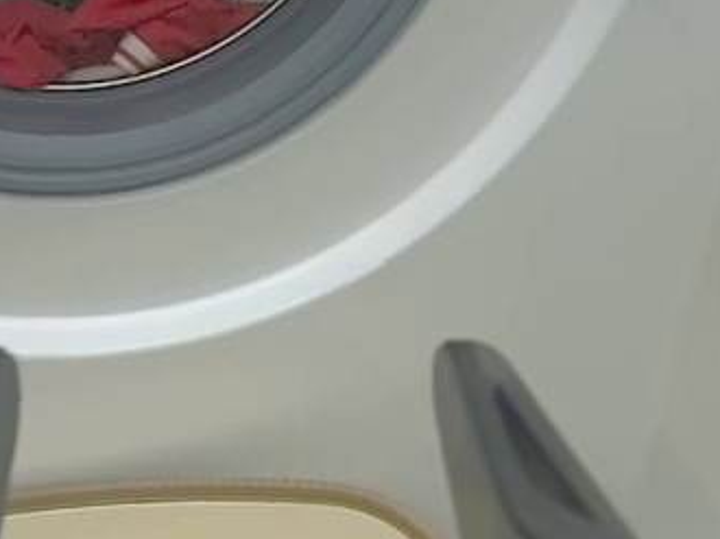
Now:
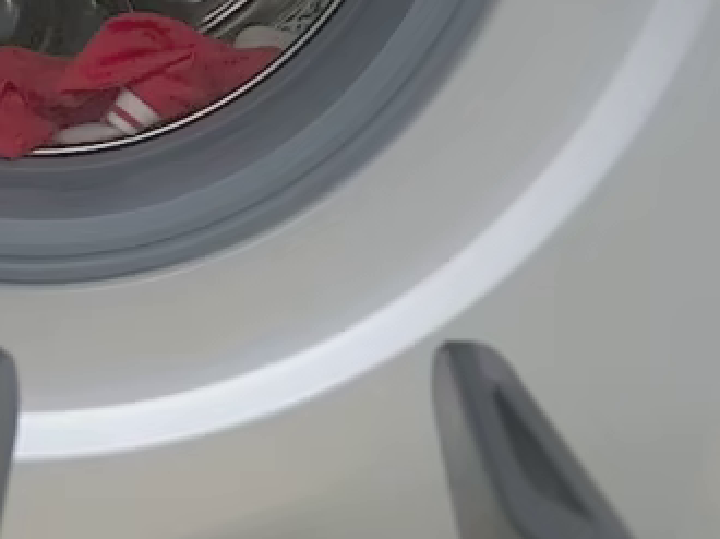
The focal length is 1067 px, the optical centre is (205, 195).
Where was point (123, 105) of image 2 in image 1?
[127, 47]
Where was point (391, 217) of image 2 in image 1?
[362, 148]
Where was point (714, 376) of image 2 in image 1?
[660, 312]
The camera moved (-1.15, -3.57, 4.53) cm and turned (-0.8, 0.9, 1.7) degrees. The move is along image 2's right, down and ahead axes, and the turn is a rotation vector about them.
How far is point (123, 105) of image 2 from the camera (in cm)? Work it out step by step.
In image 1: (127, 47)
Lens distortion: small
Without the rotation = (127, 47) rotated by (0.8, -0.9, -1.7) degrees = (105, 34)
Disparity in y = 34 − 105 = -71 px
Pixels from centre = 34 − 195 = -161 px
Depth = (focal length × move down − pixels from centre × move ahead) ÷ disparity = (1067 × (-3.57) − (-161) × 4.53) ÷ (-71) = (-3809.19 − (-729.33)) ÷ (-71) = -3079.86 ÷ (-71) = 43.4 cm
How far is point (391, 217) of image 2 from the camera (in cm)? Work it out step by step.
In image 1: (362, 148)
Lens distortion: small
Without the rotation = (362, 148) rotated by (0.8, -0.9, -1.7) degrees = (343, 129)
Disparity in y = 129 − 217 = -88 px
Pixels from centre = 129 − 195 = -66 px
Depth = (focal length × move down − pixels from centre × move ahead) ÷ disparity = (1067 × (-3.57) − (-66) × 4.53) ÷ (-88) = (-3809.19 − (-298.98)) ÷ (-88) = -3510.21 ÷ (-88) = 39.9 cm
